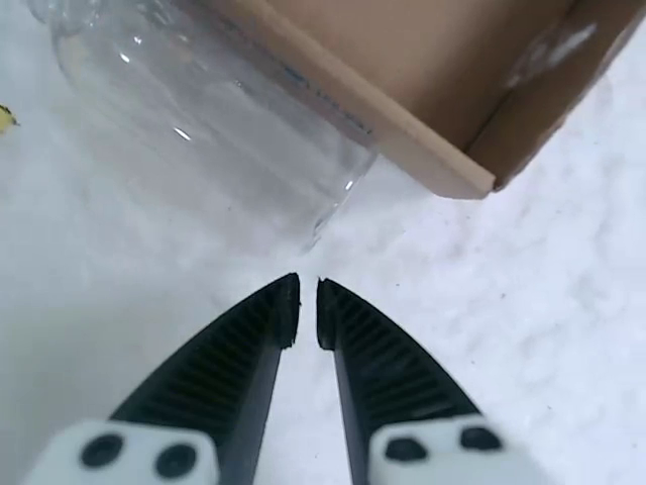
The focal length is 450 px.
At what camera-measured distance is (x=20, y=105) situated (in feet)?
0.55

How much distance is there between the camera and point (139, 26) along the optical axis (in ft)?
0.55

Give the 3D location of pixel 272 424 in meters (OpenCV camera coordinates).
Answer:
(-0.023, 0.069, 0.174)

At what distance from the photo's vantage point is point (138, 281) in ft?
0.56

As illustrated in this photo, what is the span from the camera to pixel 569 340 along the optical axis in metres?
0.17

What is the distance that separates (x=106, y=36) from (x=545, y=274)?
7.27 inches

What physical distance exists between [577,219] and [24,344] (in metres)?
0.21

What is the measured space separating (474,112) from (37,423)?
201 millimetres

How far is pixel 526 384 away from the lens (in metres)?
0.17

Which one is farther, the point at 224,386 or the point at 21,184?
the point at 21,184

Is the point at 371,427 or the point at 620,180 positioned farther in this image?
the point at 620,180

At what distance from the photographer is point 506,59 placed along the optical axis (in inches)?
6.56

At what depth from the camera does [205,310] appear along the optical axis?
0.561 feet

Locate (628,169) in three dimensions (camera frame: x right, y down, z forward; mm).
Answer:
(111, -28, 171)

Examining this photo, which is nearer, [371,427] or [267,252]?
[371,427]

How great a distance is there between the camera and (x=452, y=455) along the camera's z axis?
0.236 ft

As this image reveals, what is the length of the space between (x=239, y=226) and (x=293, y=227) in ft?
0.07

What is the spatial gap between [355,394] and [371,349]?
0.02 meters

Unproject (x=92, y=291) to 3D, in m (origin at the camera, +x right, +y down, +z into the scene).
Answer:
(-0.089, 0.018, 0.170)

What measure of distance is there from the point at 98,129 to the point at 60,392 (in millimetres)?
99

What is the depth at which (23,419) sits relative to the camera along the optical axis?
17.2cm
